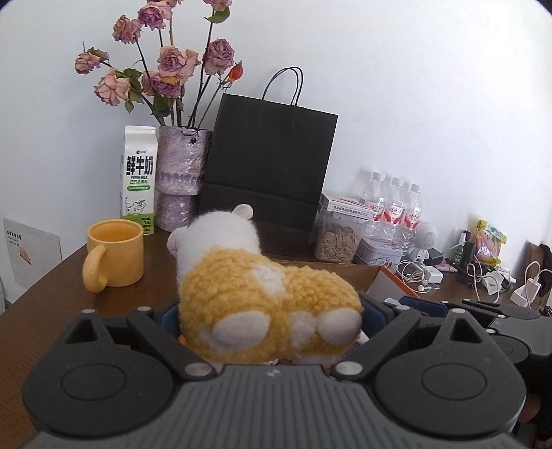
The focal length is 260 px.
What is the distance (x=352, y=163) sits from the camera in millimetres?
636

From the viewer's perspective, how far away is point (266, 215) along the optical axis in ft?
1.830

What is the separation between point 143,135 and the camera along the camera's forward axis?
1.498ft

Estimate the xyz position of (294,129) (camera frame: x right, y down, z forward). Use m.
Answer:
(0.041, -0.212, 0.507)

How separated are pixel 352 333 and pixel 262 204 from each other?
46.2 cm

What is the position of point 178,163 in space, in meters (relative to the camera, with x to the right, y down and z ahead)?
(-0.200, -0.141, 0.503)

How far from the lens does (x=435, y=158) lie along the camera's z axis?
63.2 cm

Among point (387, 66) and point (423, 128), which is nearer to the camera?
point (387, 66)

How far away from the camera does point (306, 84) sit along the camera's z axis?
56.6cm

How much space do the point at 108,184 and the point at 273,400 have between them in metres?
0.770

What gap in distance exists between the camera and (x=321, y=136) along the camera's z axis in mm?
504

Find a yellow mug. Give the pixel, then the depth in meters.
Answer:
[116,254], 0.313 meters

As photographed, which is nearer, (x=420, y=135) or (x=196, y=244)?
(x=196, y=244)

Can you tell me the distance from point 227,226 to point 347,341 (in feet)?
0.282

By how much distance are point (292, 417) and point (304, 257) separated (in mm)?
549

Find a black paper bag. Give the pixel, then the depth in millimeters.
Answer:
(269, 166), 529 millimeters

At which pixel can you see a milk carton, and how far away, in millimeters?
(138,180), 468 millimeters

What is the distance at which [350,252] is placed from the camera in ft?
1.919

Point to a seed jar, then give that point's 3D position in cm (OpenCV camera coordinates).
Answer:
(336, 238), at (14.1, 1.8, 57.1)

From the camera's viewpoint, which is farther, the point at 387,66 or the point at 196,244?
the point at 387,66

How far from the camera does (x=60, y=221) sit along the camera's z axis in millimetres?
654
